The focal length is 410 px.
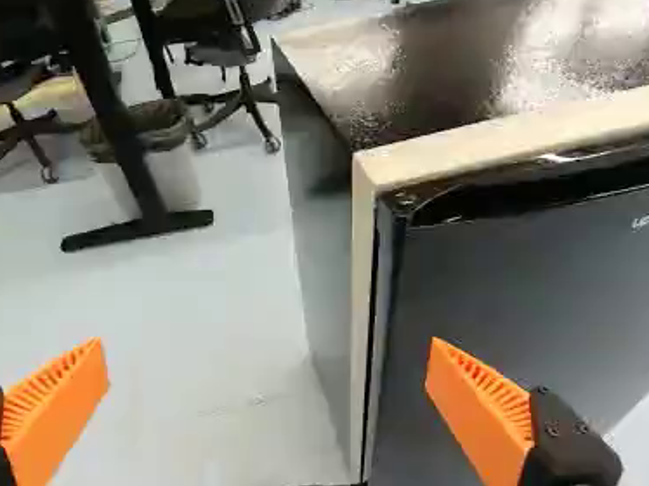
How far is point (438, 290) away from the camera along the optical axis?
350mm

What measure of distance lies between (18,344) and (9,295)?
23.6 cm

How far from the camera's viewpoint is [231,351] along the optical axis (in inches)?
42.45

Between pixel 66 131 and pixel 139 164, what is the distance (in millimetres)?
1127

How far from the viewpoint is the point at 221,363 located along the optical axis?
3.451 ft

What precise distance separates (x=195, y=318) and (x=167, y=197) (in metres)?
0.489

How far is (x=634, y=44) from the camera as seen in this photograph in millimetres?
453

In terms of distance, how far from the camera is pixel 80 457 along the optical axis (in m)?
0.879

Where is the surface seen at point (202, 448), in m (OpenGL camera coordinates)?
(-0.278, -0.470, -0.897)

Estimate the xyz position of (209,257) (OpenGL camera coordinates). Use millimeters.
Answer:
(-386, -51, -1343)

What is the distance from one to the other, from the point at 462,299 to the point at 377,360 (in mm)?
113

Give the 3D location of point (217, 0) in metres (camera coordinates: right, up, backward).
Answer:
(-0.372, 0.839, -1.423)

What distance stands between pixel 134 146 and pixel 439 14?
0.918 m

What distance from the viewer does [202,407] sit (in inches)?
38.14

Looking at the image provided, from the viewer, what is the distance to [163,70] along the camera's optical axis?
203.0 cm

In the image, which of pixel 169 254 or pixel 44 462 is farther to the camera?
pixel 169 254

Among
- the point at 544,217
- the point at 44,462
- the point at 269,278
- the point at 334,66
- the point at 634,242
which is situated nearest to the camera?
the point at 44,462

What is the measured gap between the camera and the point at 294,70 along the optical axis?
478 millimetres

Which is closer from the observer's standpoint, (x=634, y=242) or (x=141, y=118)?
(x=634, y=242)

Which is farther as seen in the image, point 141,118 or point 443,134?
point 141,118

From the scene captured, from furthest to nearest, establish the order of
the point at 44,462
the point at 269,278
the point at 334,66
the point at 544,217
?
the point at 269,278
the point at 334,66
the point at 544,217
the point at 44,462

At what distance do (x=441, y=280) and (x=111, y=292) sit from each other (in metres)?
1.193

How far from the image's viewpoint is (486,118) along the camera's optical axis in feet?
1.195
